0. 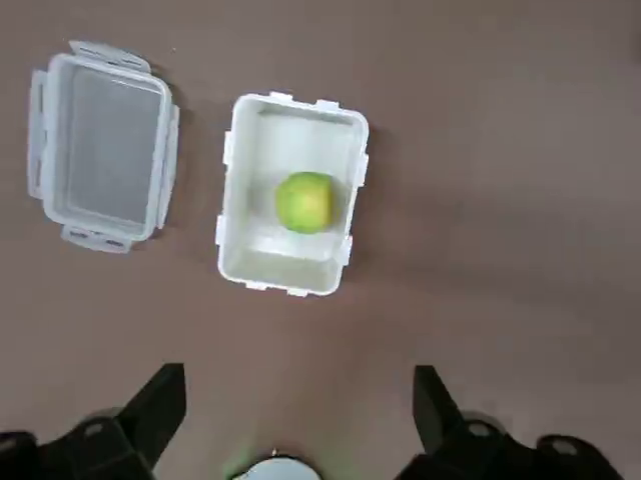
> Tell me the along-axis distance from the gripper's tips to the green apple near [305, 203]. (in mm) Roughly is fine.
337 millimetres
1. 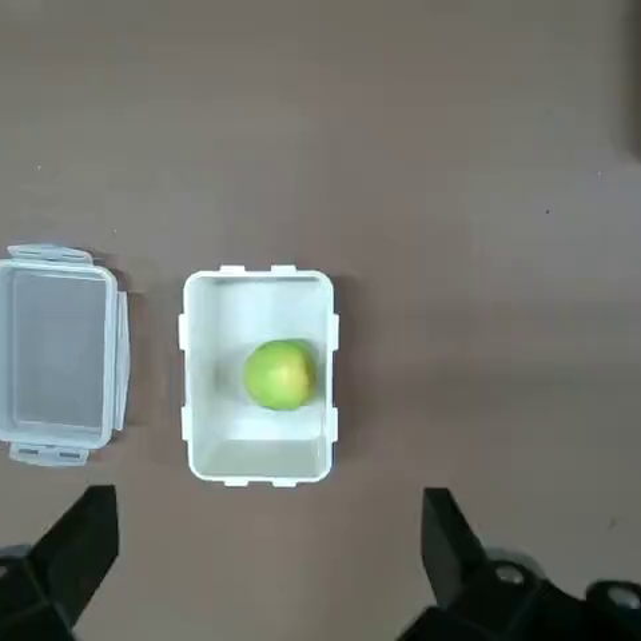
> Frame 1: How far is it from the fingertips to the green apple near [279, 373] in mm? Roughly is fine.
404 millimetres
